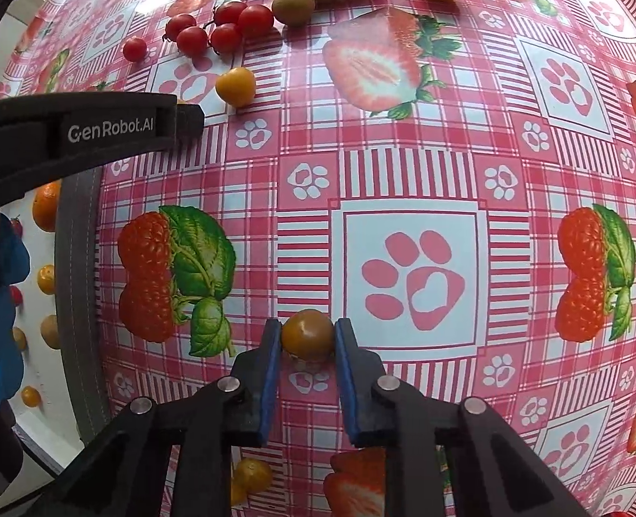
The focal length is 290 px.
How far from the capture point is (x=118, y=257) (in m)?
0.151

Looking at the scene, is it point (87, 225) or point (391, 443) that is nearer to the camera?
point (391, 443)

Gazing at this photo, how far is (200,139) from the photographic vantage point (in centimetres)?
14.4

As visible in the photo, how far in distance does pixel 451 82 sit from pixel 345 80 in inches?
2.31

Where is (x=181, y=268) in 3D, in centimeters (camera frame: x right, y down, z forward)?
(-7.3, 0.6, 14.4)

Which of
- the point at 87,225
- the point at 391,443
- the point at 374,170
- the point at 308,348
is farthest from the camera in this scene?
the point at 87,225

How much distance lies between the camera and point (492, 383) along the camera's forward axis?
4.66 inches

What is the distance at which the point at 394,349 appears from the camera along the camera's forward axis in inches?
4.94

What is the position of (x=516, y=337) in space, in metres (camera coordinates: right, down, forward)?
(0.100, 0.039, 0.118)

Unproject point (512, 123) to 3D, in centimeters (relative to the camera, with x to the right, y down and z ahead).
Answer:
(10.6, -7.2, 11.9)

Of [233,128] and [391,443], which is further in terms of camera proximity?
[233,128]

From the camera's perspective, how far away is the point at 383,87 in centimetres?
12.9

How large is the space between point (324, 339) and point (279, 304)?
0.112ft

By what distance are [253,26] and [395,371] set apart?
0.664 feet

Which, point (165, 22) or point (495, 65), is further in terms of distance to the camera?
point (165, 22)

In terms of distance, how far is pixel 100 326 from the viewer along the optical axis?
0.154 metres

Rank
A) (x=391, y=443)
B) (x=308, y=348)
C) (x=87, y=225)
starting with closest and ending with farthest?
(x=391, y=443)
(x=308, y=348)
(x=87, y=225)

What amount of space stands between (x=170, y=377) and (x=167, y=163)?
0.411 ft

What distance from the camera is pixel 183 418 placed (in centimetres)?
6.4

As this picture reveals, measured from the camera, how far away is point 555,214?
11.5 cm

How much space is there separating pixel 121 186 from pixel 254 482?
7.58 inches

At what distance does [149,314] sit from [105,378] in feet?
0.247

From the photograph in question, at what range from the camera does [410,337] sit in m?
0.125
